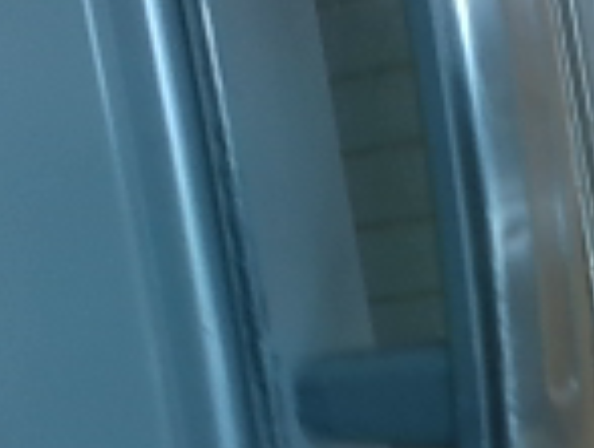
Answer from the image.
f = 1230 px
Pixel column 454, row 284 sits fifteen centimetres from the camera.
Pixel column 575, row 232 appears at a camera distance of sixteen centimetres.
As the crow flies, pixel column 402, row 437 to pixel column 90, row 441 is five centimetres.
